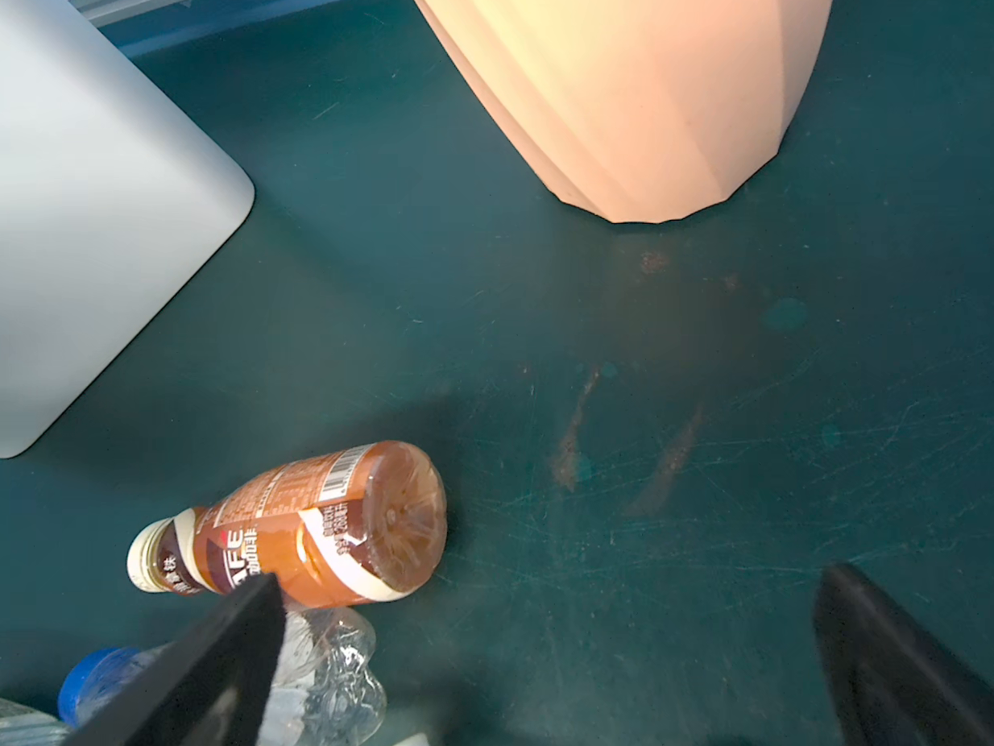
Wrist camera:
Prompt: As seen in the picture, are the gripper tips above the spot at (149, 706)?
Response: Yes

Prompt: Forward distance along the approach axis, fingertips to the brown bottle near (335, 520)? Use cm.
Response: 8.6 cm

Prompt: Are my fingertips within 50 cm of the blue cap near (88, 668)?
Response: Yes

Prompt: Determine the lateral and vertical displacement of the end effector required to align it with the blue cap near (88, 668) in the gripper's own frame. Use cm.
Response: Left 19.7 cm, then down 16.4 cm

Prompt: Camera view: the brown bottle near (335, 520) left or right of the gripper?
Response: Left

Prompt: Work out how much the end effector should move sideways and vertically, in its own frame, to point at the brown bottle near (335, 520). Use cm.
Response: Left 7.1 cm, then down 7.5 cm

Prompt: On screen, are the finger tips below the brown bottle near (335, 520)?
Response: Yes

